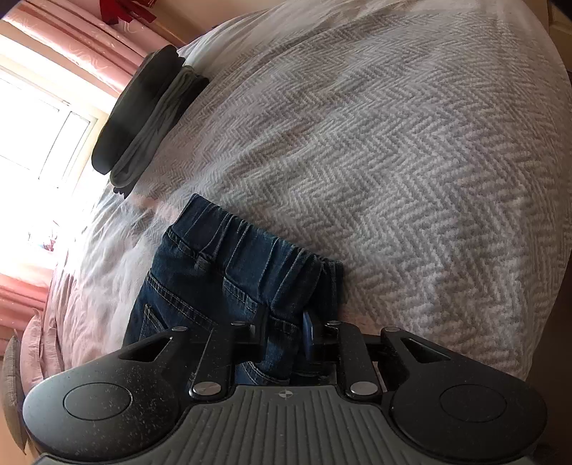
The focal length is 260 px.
From where this photo was taken, how far away is the surface at <351, 24>? Report lengths in centimetres.
Answer:
approx. 21.2cm
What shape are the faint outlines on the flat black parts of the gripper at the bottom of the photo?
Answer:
Oval
Which is the more distant of the surface at <383, 433> and the grey herringbone blanket at <411, 161>?
Answer:
the grey herringbone blanket at <411, 161>
What's the distance to the surface at <300, 364> from the camera position? Report lengths in centimetres.
Answer:
approx. 12.9cm
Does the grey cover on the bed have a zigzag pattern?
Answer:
Yes, the grey cover has a zigzag pattern.
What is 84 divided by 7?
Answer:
12
What is the distance between the surface at <383, 433> and the grey herringbone blanket at <411, 161>, measured point to point? Report lengths in centimetres.
Answer:
approx. 14.3cm
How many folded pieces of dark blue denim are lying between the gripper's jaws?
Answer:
One
